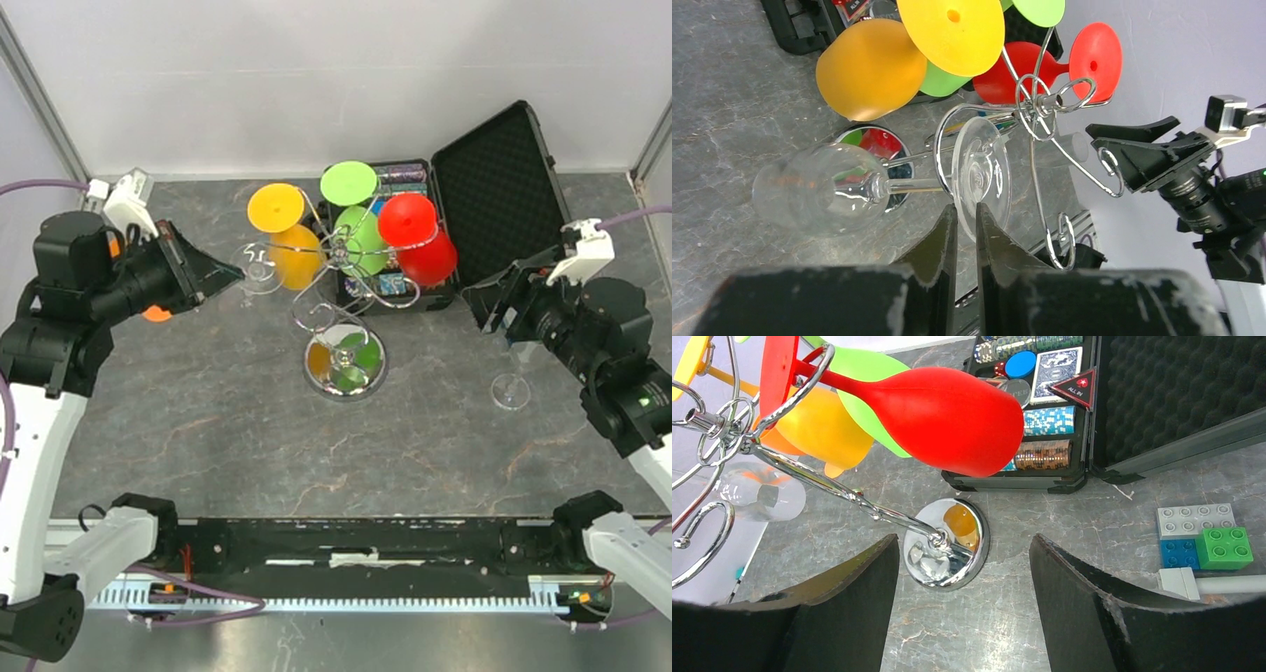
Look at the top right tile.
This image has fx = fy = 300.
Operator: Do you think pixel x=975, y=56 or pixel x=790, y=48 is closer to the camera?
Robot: Pixel x=975, y=56
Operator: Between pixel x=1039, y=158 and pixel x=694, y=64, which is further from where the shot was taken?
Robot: Pixel x=1039, y=158
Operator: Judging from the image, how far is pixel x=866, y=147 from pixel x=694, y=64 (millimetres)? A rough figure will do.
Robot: 216mm
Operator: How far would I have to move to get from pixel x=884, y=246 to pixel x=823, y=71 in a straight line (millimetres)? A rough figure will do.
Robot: 296mm
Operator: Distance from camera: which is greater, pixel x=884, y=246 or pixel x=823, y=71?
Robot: Pixel x=884, y=246
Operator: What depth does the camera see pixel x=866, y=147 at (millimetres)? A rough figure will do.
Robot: 461mm
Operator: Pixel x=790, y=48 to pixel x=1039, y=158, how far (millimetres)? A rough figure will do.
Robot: 587mm
